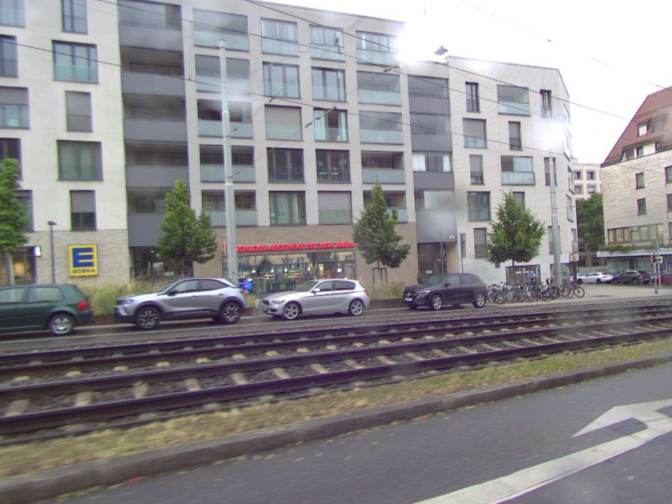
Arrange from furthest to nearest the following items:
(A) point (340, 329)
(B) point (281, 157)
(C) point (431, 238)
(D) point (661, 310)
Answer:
(C) point (431, 238) > (B) point (281, 157) > (D) point (661, 310) > (A) point (340, 329)

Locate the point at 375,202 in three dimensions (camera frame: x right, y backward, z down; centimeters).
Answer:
(226, -2491, -266)

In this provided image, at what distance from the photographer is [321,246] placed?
3156cm

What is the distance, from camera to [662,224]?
50.1 meters

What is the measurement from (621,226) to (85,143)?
195ft

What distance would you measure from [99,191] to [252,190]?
9.14m

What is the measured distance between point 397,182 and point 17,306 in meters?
25.6

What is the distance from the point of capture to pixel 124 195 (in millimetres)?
29186

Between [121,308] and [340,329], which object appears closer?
[340,329]

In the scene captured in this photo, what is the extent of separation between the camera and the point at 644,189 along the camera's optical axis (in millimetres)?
52140

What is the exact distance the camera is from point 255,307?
20375mm

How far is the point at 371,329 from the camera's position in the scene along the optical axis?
10.2 meters

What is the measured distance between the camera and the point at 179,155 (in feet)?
100

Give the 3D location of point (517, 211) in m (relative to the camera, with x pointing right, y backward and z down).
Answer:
(11.40, -27.14, -2.44)

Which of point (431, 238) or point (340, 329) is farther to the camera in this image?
point (431, 238)

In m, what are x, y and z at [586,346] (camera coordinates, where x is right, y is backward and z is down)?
(4.15, -7.09, 1.50)

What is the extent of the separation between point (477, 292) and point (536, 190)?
2047cm

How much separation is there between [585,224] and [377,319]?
77633 millimetres

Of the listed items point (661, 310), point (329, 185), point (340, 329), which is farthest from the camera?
point (329, 185)

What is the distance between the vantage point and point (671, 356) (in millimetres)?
6720

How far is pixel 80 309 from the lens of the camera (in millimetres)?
13182

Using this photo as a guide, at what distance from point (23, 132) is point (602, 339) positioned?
3077 centimetres

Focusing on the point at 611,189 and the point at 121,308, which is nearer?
the point at 121,308
